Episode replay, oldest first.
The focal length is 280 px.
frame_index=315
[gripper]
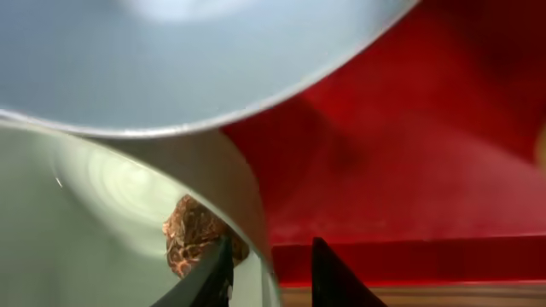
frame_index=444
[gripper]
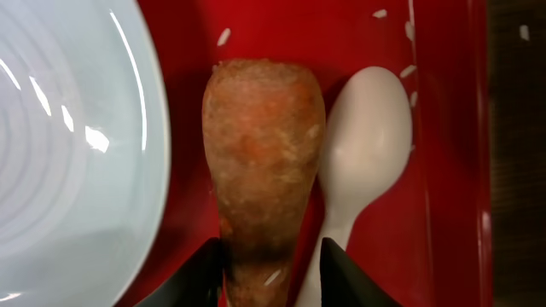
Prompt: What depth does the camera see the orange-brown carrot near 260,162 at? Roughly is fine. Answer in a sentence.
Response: The camera is separated from the orange-brown carrot near 260,162 by 3 inches.

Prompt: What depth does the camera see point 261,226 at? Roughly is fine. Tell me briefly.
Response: Along the camera's viewing axis, point 261,226 is 3 inches out.

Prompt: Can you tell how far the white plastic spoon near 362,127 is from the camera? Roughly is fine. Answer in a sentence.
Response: Looking through the camera, the white plastic spoon near 362,127 is about 4 inches away.

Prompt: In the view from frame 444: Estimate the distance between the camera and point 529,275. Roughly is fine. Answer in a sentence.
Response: From the look of it, point 529,275 is 5 inches from the camera.

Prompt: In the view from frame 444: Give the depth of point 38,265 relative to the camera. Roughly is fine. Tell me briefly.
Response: Point 38,265 appears at a camera distance of 4 inches.

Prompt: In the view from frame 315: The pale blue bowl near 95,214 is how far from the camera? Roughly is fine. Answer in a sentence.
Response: From where the picture was taken, the pale blue bowl near 95,214 is about 6 inches away.

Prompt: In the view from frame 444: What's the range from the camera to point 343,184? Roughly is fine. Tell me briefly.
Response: Point 343,184 is at a depth of 4 inches.

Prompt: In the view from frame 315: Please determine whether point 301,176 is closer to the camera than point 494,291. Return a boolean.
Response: True

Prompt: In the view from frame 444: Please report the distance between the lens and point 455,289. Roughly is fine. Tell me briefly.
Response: In camera coordinates, point 455,289 has a depth of 5 inches.

